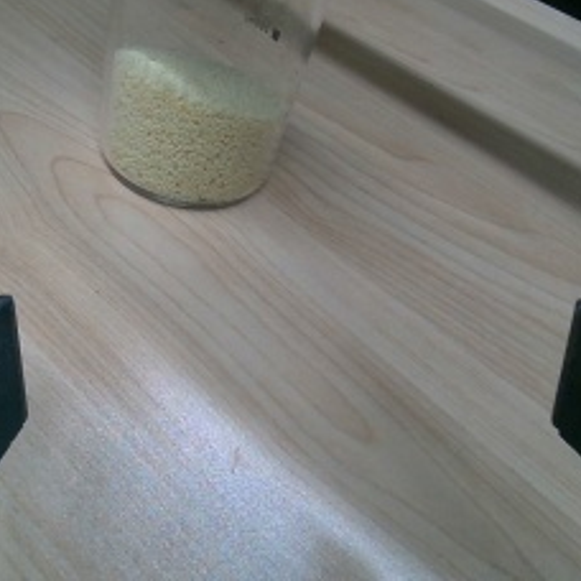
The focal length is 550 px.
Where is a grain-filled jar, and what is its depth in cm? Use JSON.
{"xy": [215, 26], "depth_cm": 13.4}
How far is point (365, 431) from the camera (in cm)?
13.4
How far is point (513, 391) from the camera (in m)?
0.153
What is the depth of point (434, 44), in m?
0.322
